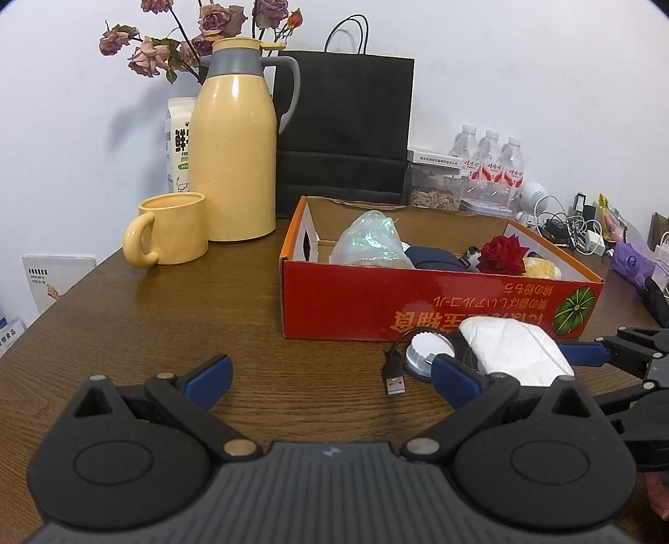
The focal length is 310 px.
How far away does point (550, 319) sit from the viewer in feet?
0.827

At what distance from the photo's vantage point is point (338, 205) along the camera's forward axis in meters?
0.428

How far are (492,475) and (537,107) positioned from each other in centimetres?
85.9

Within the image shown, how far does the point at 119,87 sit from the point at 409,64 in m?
0.676

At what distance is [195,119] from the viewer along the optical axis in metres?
0.373

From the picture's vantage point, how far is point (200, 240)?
0.387 metres

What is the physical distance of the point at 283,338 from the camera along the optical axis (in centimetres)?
25.5

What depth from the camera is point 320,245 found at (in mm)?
449

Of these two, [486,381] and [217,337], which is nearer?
[486,381]

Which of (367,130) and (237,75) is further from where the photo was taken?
(367,130)

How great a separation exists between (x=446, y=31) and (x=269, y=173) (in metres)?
0.538

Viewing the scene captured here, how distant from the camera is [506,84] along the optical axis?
0.556 metres

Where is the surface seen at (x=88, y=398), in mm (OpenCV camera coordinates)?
(-74, 36, 68)

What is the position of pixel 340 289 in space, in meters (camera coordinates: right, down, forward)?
(0.006, 0.007, 0.229)

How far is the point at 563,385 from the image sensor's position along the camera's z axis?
0.076 meters

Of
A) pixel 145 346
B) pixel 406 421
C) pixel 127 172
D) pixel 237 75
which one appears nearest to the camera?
pixel 406 421

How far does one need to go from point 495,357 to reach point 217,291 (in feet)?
0.889

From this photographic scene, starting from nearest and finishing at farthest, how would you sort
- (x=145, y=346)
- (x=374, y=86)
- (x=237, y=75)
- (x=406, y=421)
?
(x=406, y=421)
(x=145, y=346)
(x=237, y=75)
(x=374, y=86)

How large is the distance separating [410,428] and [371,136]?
1.620 ft

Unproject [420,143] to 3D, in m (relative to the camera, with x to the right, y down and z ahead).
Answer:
(0.195, -0.303, 0.633)

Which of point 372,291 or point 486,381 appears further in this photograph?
point 372,291

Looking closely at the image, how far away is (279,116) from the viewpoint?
0.509 meters

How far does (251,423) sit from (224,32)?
0.529 metres
